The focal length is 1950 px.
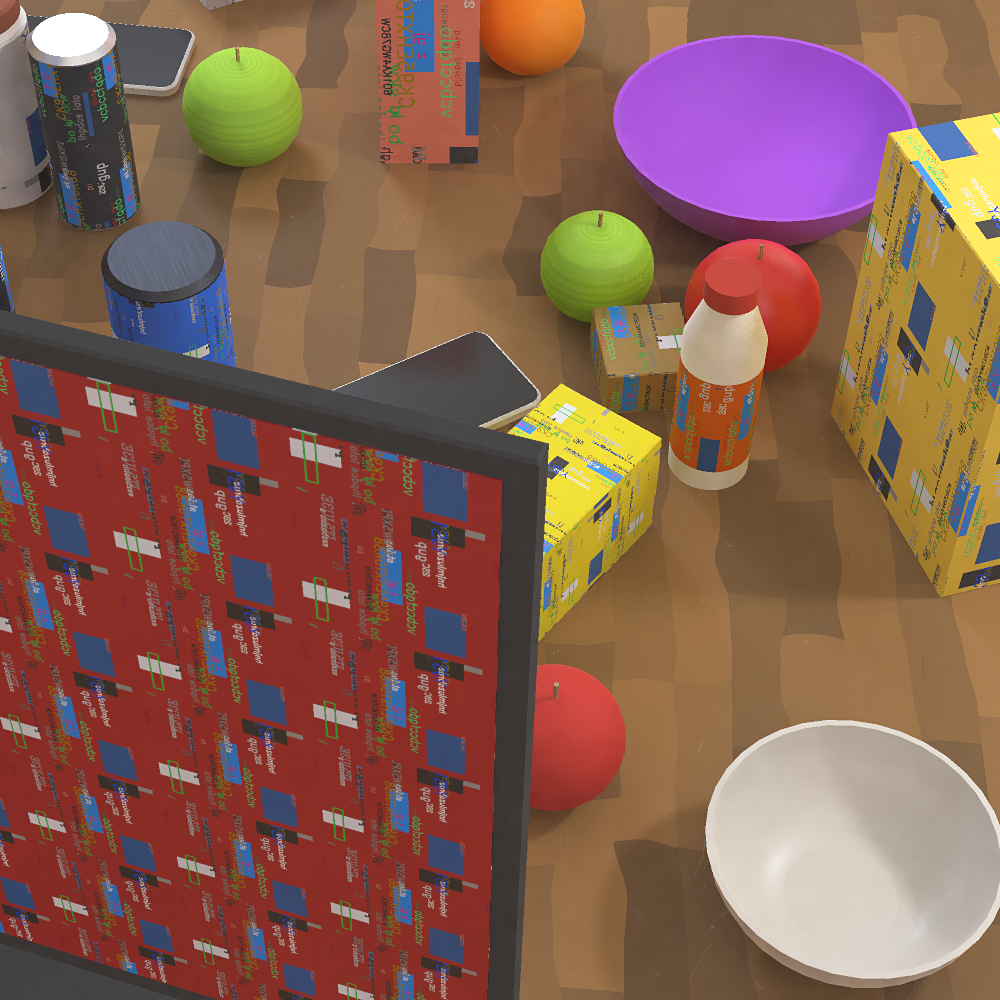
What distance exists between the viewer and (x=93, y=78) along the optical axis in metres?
1.166

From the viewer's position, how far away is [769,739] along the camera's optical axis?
93.4 centimetres

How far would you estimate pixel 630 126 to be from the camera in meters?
1.270

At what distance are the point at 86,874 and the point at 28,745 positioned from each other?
0.248 ft

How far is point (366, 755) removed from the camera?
0.580m

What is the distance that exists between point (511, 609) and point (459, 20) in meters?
0.787

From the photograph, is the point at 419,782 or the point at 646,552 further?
the point at 646,552

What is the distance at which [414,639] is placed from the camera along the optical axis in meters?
0.531

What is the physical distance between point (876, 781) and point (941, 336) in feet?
0.748

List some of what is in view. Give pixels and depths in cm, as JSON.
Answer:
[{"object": "bottle", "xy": [719, 379], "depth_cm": 104.7}, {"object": "box", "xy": [637, 355], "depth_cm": 114.0}]

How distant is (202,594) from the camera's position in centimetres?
54.7

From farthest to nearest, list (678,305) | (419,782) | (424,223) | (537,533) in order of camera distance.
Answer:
1. (424,223)
2. (678,305)
3. (419,782)
4. (537,533)

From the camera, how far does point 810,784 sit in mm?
954

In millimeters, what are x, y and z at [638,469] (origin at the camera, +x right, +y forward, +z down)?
(73, 1034, -16)

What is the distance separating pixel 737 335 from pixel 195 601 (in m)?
0.538

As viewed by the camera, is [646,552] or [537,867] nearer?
[537,867]

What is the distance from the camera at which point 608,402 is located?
1143 mm

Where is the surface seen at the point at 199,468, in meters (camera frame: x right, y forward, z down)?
(-0.078, 0.506, -0.008)
